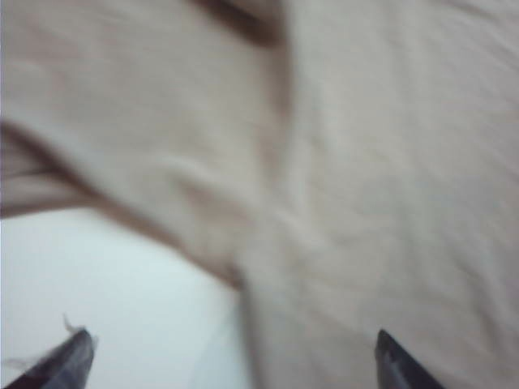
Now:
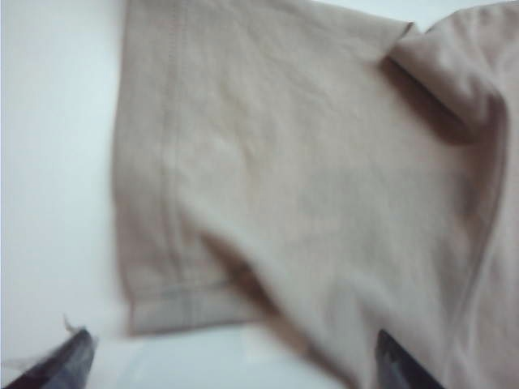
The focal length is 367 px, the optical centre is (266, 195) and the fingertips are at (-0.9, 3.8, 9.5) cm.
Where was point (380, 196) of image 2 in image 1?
[202, 102]
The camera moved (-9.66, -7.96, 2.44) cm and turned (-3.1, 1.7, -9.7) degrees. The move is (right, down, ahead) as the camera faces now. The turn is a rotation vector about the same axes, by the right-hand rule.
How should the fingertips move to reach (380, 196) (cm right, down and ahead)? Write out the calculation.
Same point in image 1: (202, 102)
Lens distortion: small
Without the rotation = (202, 102) rotated by (3.1, -1.7, 9.7) degrees = (208, 69)
Shift in x = 208 - 380 = -172 px
Pixels from centre = 208 - 266 = -58 px
Depth = (focal length · move right - pixels from centre · move ahead) / shift = (367 · (-9.66) - (-58) · 2.44) / (-172) = (-3545.22 - (-141.52)) / (-172) = -3403.7 / (-172) = 19.8 cm
Right of the camera = (x - centre x) · depth / focal length = (380 - 266) · 19.8 / 367 = 6.2 cm
Down from the camera = (y - centre y) · depth / focal length = (196 - 195) · 19.8 / 367 = 0.1 cm
From the fingertips = (right, down, depth) - fingertips = (6.2, 0.1, 19.8) - (-0.9, 3.8, 9.5) = (7.1, -3.7, 10.3) cm
If I closed now, would that point be between the fingertips? no
